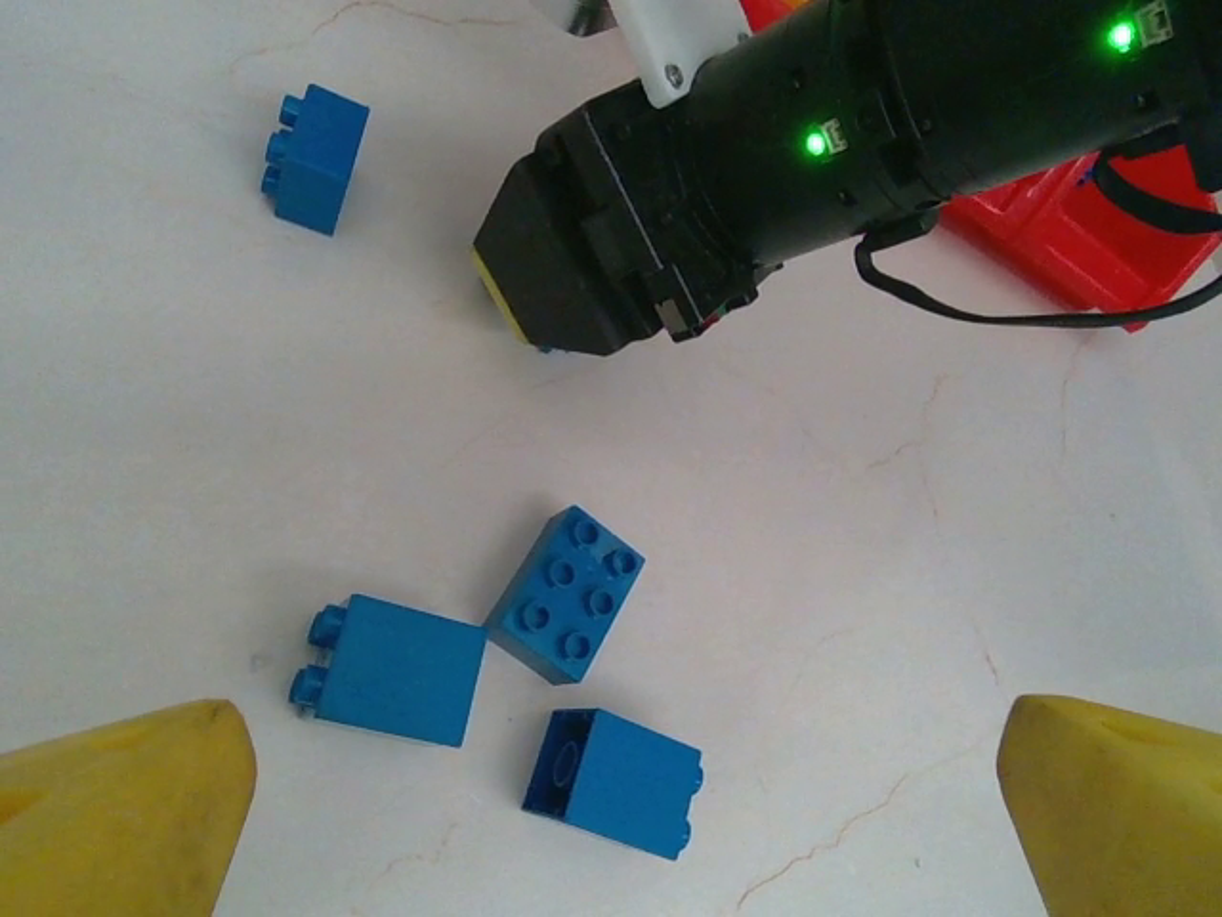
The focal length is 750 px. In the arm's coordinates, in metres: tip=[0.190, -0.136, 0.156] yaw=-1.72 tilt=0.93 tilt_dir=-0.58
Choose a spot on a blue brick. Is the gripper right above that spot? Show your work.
Blue brick: pixel (401, 677)
Where the gripper would land: (398, 741)
Error right in the picture: about 0.000 m
Error up in the picture: about 0.015 m
Picture right, in the arm's axes = (cos(yaw), sin(yaw)) = (cos(-1.72), sin(-1.72)) = (-0.149, -0.989)
Picture up, in the arm's axes = (-sin(yaw), cos(yaw)) = (0.989, -0.149)
Move = error right * picture right + error up * picture up = 0.000 * (-0.149, -0.989) + 0.015 * (0.989, -0.149) = (0.015, -0.002) m
Goal = tip + move = (0.190, -0.136) + (0.015, -0.002) = (0.205, -0.138) m
Distance to move = sqrt(0.015^2 + (-0.002)^2) = 0.015 m
Lined up (within 0.02 m)? 0.015 < 0.02, so yes
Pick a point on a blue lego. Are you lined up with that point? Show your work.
Blue lego: pixel (312, 153)
Where the gripper would land: (398, 741)
Error right in the picture: about -0.043 m
Error up in the picture: about 0.165 m
Picture right, in the arm's axes = (cos(yaw), sin(yaw)) = (cos(-1.72), sin(-1.72)) = (-0.149, -0.989)
Picture up, in the arm's axes = (-sin(yaw), cos(yaw)) = (0.989, -0.149)
Move = error right * picture right + error up * picture up = -0.043 * (-0.149, -0.989) + 0.165 * (0.989, -0.149) = (0.170, 0.018) m
Goal = tip + move = (0.190, -0.136) + (0.170, 0.018) = (0.360, -0.118) m
Distance to move = sqrt(0.170^2 + 0.018^2) = 0.171 m
Lined up (within 0.02 m)? 0.171 >= 0.02, so no
